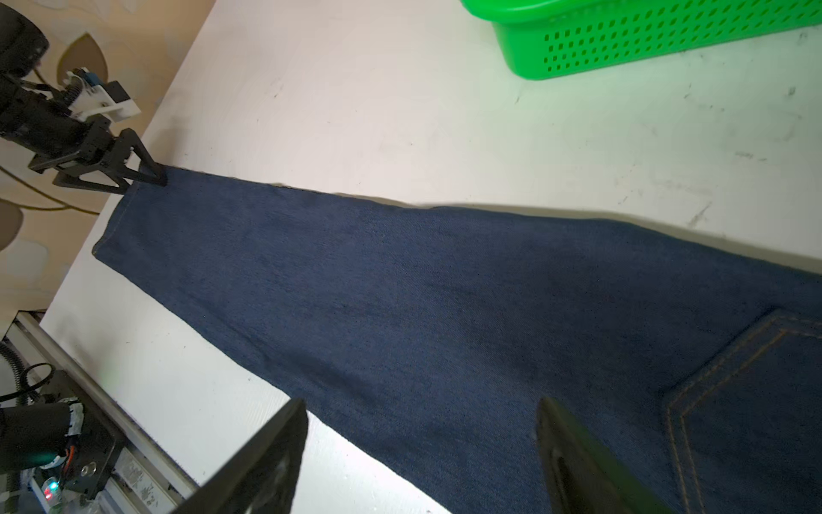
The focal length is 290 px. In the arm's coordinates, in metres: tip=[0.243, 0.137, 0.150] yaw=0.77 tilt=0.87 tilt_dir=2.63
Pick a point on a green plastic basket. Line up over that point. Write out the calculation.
Green plastic basket: at (558, 38)
Going straight down, the gripper lands at: (474, 386)
Error right in the image: about 0.088 m
Error up in the image: about 0.234 m
Image right, in the arm's axes = (cos(yaw), sin(yaw)) = (cos(0.77), sin(0.77)) = (0.718, 0.696)
Image up, in the arm's axes = (-sin(yaw), cos(yaw)) = (-0.696, 0.718)
Move = error right * image right + error up * image up = 0.088 * (0.718, 0.696) + 0.234 * (-0.696, 0.718) = (-0.100, 0.229) m
Target = tip + move = (0.243, 0.137) + (-0.100, 0.229) = (0.143, 0.366) m
Length of the move = sqrt((-0.100)^2 + 0.229^2) = 0.250 m
Lined up already (within 0.02 m)? 0.250 >= 0.02, so no
